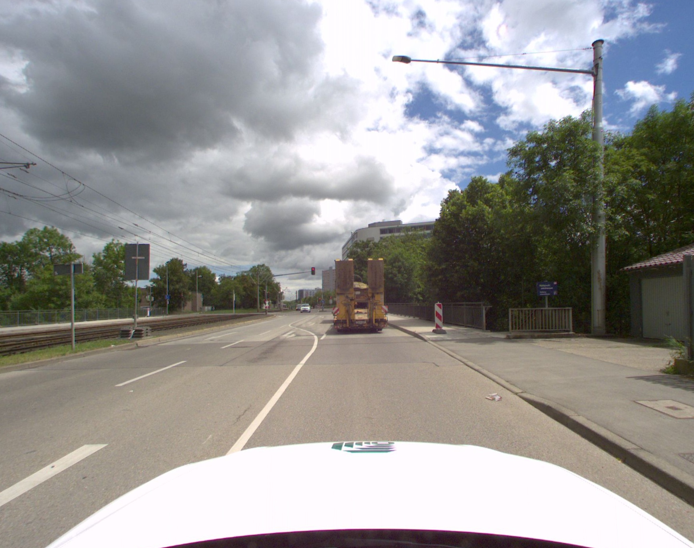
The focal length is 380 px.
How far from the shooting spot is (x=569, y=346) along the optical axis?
36.1 ft

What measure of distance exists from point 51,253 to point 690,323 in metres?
59.9

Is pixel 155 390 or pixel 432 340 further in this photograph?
pixel 432 340

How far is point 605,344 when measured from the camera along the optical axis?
1127 cm

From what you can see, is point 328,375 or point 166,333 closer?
point 328,375

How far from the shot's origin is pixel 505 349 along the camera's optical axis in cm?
1066

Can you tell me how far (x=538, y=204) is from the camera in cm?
1422

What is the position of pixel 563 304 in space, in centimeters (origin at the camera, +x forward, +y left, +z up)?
(1496, -863, -122)

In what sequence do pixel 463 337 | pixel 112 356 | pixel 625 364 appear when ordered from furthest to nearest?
pixel 463 337 → pixel 112 356 → pixel 625 364

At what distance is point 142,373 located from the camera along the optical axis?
862 cm

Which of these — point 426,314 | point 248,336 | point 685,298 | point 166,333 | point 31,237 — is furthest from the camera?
point 31,237

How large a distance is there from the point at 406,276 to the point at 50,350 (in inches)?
1764

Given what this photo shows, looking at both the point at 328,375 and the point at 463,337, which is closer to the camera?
the point at 328,375

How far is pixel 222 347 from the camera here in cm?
1342

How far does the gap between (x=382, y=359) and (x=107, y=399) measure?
598 cm

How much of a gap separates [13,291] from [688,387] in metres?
56.1

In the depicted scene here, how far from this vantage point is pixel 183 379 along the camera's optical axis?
788 centimetres

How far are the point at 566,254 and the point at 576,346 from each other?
506cm

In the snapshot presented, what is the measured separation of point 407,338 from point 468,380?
795cm

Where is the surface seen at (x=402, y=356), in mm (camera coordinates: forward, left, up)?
(10190, -1523, -2211)

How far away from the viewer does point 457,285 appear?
22.4 metres

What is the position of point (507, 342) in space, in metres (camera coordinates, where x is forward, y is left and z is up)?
(12.30, -5.26, -2.23)

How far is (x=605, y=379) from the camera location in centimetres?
617
